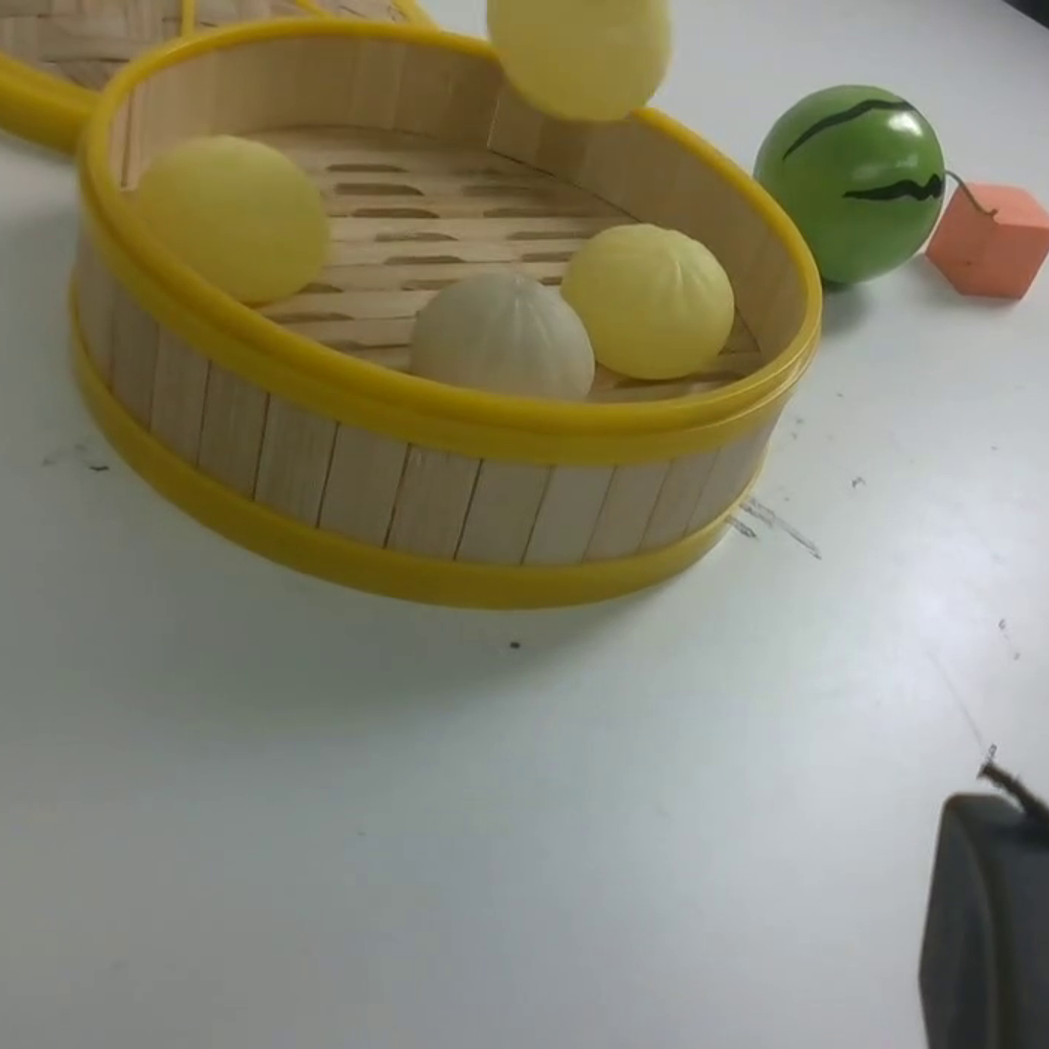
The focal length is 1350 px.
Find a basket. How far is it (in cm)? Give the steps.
Pixel: (443, 495)
Endpoints: (81, 181), (761, 456)
Span in the image = √((761 - 81)² + (456 - 181)²) = 734 px
Physical span ≈ 19.5 cm
Distance from the camera = focal length · physical span / span in the image = 1350 · 19.5 / 734 = 35.9 cm
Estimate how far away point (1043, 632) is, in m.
0.42
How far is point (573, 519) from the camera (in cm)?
35.0
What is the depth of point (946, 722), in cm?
37.7
